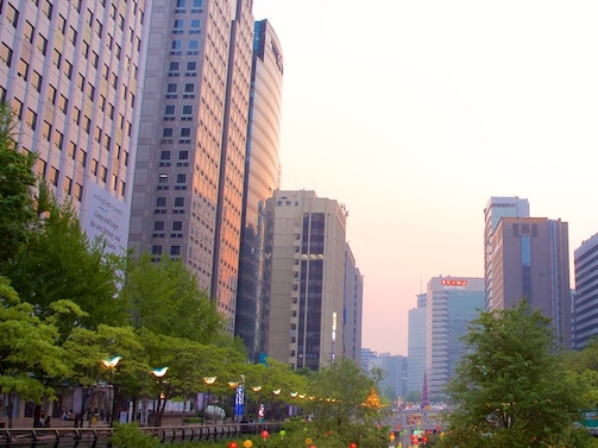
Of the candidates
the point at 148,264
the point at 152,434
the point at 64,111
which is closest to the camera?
the point at 152,434

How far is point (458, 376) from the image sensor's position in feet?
144

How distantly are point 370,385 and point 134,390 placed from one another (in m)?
24.3

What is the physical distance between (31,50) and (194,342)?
99.5 ft

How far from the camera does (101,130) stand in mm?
82653

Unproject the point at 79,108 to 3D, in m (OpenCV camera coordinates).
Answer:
(-20.66, -11.06, 77.13)

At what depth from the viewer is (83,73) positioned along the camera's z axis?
7826cm

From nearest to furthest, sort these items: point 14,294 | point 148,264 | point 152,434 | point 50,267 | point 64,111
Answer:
point 14,294 → point 152,434 → point 50,267 → point 148,264 → point 64,111

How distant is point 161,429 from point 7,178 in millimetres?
16845

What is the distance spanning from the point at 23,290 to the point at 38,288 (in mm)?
806

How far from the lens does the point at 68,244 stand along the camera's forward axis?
43.8 m

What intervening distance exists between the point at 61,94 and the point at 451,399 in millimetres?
47044

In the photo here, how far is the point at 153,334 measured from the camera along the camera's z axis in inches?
1976

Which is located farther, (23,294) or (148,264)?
(148,264)

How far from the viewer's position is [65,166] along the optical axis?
73.9 m

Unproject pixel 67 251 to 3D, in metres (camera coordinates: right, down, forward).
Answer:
(-12.18, 1.40, 43.69)

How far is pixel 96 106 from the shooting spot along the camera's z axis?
81366mm

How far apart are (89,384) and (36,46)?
3575 cm

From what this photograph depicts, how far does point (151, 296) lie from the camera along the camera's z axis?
55.3 metres

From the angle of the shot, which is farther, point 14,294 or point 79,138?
point 79,138

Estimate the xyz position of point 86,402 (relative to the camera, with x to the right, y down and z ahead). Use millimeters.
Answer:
(-14625, 12387, 57649)

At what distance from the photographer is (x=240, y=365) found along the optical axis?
70.1 meters
